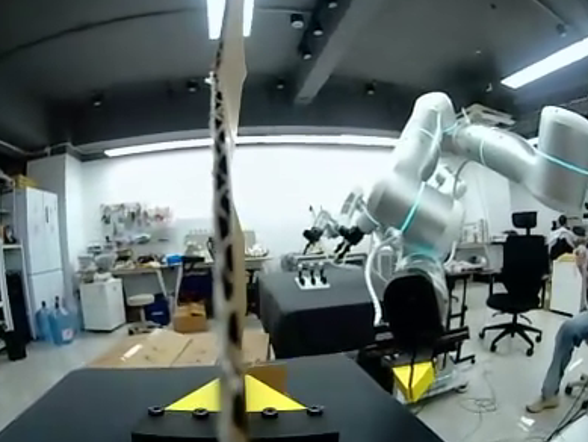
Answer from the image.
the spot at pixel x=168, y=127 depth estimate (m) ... 4.34
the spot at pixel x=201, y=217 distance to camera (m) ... 4.77
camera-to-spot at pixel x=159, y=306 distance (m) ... 3.63
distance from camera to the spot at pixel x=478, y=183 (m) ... 5.77
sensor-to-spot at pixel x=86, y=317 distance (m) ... 3.12
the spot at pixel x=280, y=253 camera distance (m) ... 4.94
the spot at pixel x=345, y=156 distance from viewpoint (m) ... 5.42
